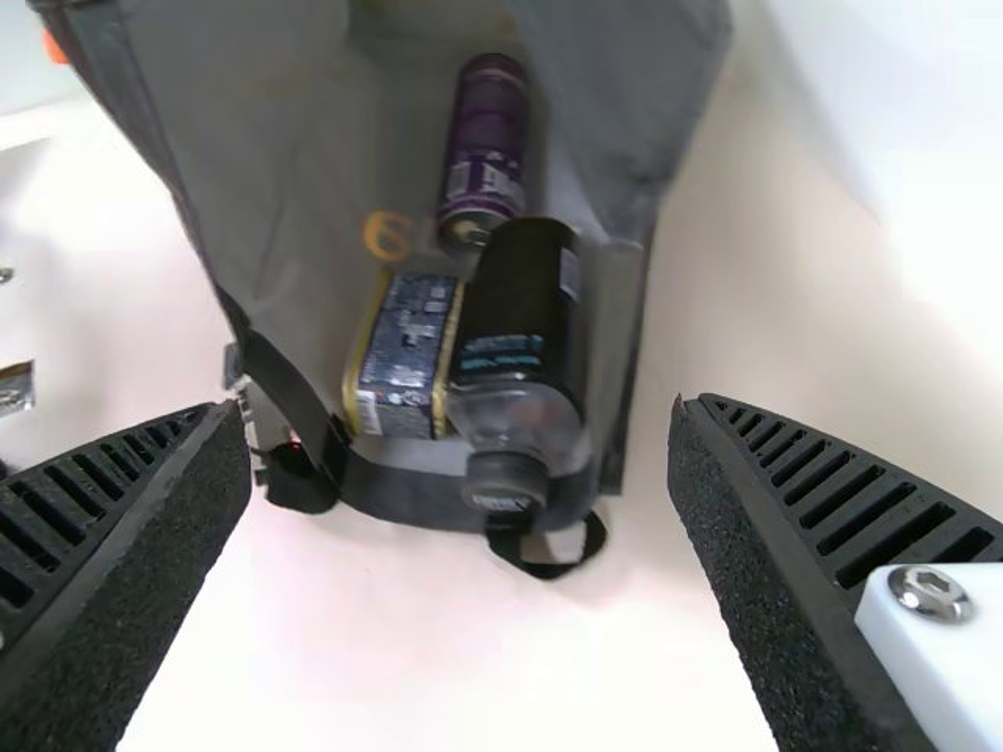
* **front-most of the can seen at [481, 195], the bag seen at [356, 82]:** The can
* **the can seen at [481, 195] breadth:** 49 mm
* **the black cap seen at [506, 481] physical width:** 38 mm
